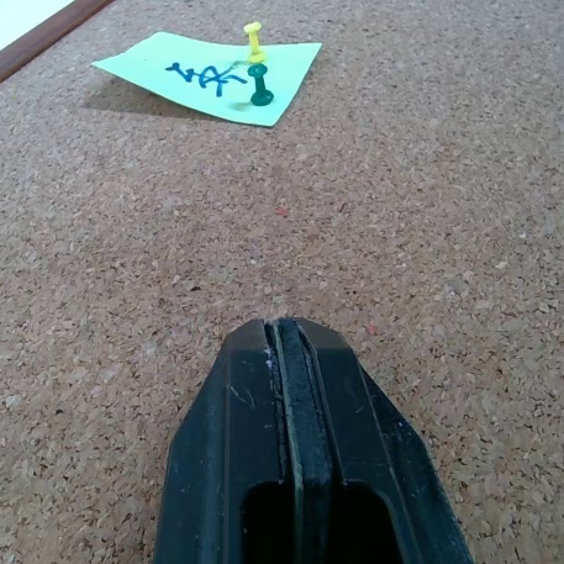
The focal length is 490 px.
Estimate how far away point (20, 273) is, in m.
0.132
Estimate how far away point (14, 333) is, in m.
0.120
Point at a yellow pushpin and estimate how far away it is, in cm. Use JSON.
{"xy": [256, 54], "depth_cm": 19.1}
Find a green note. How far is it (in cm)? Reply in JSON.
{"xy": [201, 74], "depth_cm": 18.7}
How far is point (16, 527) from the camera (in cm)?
9.1
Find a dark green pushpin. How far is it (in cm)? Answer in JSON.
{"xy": [262, 98], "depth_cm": 17.3}
